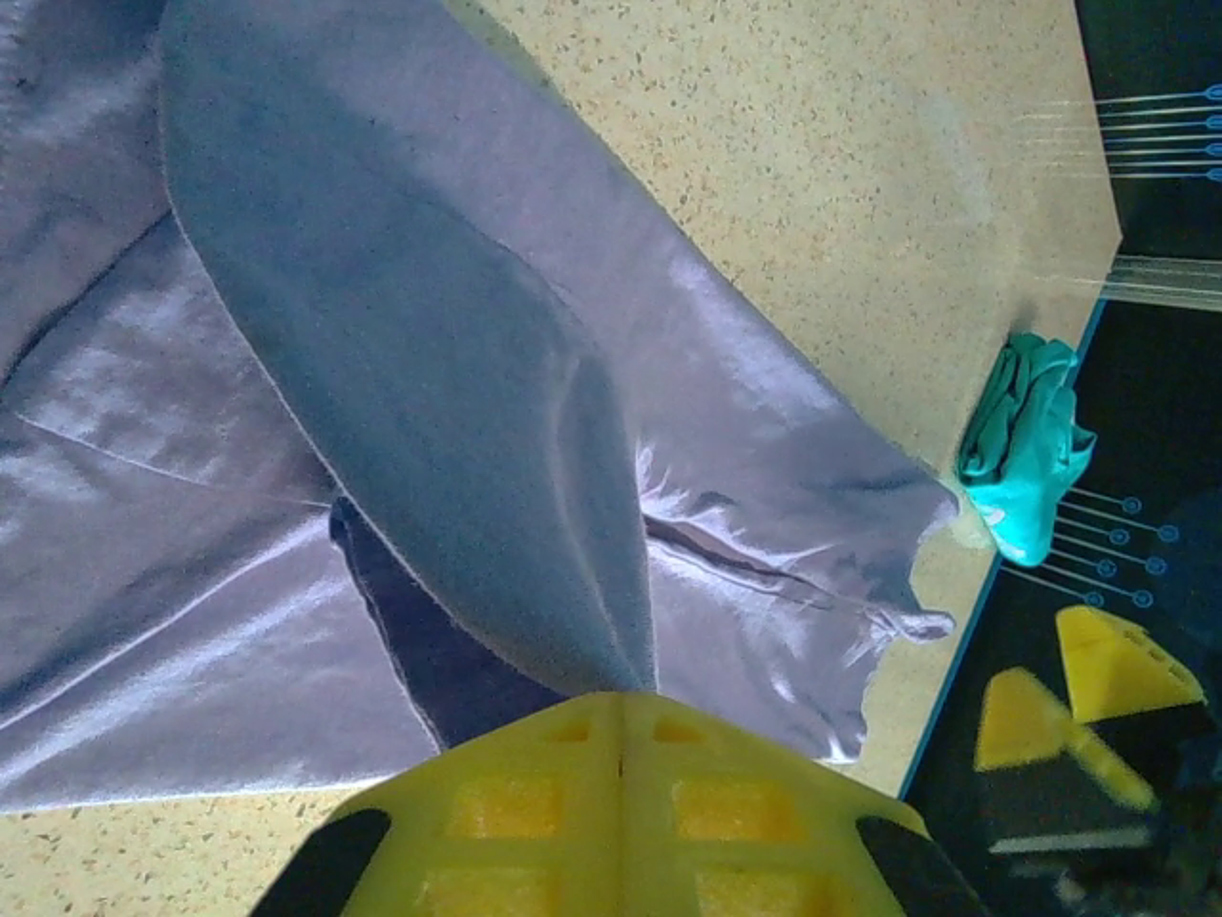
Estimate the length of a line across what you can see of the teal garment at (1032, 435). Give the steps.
Real span ~ 17.3 cm
Opposite edges: (991, 529), (1070, 349)
Span in the image = sqrt((1070 - 991)**2 + (529 - 349)**2) = 197 px
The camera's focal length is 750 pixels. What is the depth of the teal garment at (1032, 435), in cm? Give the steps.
Distance = focal length * real span / span in the image = 750 * 17.3 / 197 = 65.9 cm
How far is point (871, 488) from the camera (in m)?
0.507
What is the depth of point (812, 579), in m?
0.488
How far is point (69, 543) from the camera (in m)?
0.196
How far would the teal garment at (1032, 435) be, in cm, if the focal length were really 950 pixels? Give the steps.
Distance = focal length * real span / span in the image = 950 * 17.3 / 197 = 83.4 cm
